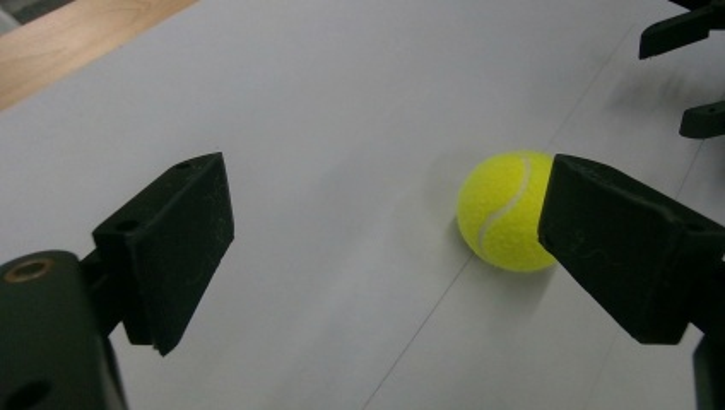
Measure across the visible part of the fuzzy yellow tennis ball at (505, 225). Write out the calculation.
Real size ~ 6.1 cm
Edges: (503, 155), (507, 269)
Size in the image = sqrt((507 - 503)**2 + (269 - 155)**2) = 114 px
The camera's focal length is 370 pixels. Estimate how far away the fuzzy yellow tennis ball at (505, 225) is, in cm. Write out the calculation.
Distance = focal length * real size / size in the image = 370 * 6.1 / 114 = 19.8 cm
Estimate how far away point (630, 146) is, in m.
0.282
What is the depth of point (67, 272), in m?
0.062
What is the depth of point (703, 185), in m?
0.270
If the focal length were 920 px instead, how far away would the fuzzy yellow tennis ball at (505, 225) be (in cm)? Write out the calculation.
Distance = focal length * real size / size in the image = 920 * 6.1 / 114 = 49.2 cm
